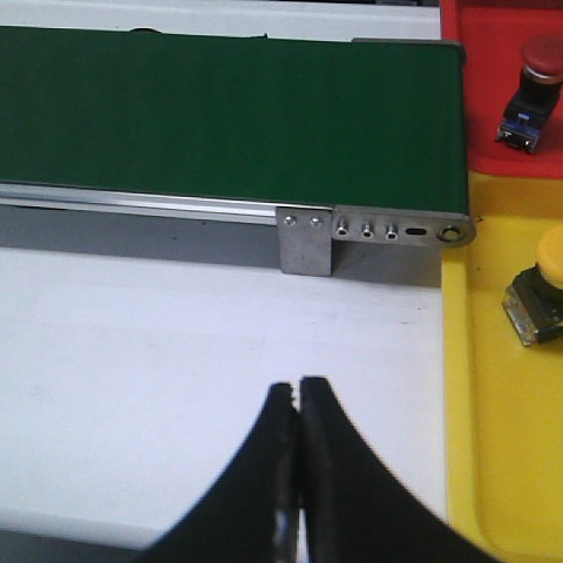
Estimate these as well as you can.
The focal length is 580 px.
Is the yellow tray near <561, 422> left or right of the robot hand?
Right.
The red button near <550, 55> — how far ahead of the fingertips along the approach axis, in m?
Approximately 0.308 m.
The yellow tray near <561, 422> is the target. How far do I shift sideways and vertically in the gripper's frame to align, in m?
Move 0.145 m right and 0.124 m down.
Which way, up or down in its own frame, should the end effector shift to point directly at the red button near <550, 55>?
Move the gripper up.
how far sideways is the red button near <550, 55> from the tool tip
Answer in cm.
My estimate is 16.3 cm right.
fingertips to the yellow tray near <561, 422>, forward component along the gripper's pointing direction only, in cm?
Still 17.7 cm.
